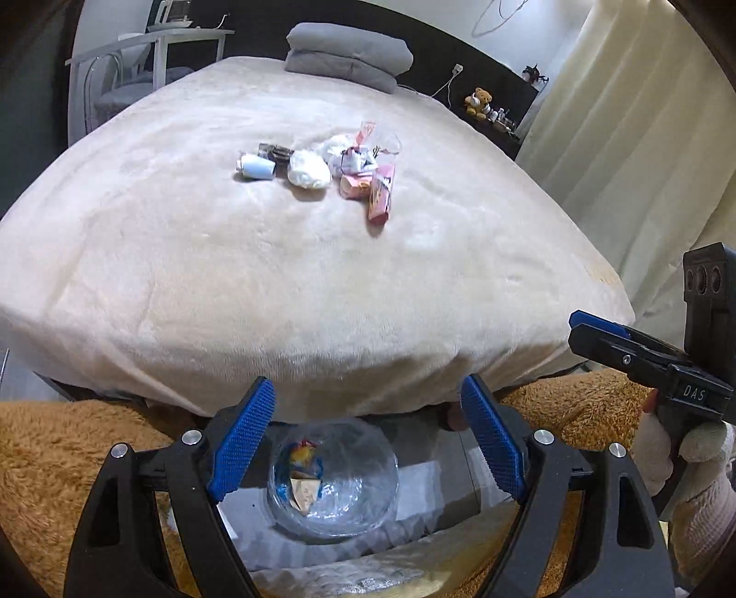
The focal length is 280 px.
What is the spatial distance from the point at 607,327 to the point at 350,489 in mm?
582

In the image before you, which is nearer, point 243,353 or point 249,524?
point 243,353

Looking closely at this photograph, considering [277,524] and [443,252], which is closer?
[443,252]

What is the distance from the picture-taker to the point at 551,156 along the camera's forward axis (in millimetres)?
1522

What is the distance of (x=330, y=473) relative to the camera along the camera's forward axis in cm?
54.6

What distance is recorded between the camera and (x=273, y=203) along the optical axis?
28.0cm

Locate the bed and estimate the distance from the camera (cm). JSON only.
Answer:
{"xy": [184, 276], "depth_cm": 21.1}

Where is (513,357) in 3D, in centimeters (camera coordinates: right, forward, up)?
(20.2, 36.0, -7.1)

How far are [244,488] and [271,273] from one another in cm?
50.8

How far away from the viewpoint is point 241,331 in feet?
0.715

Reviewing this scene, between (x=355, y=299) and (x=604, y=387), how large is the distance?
348mm

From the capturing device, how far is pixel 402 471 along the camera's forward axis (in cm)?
61.6

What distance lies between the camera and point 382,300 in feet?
0.931

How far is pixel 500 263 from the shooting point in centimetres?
39.2

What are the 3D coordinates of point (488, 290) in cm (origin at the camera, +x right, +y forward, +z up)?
(15.6, 35.0, 2.1)

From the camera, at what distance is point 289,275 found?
25.7 cm

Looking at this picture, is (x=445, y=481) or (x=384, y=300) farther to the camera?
(x=445, y=481)

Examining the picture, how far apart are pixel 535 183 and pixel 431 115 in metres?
0.559

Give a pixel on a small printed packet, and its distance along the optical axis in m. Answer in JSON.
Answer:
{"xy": [357, 161], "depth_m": 0.319}

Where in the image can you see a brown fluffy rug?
[69,460]

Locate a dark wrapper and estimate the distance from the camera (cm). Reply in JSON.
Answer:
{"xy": [274, 151], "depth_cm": 30.7}

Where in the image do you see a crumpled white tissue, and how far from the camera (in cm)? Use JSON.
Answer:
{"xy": [309, 169], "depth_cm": 29.9}
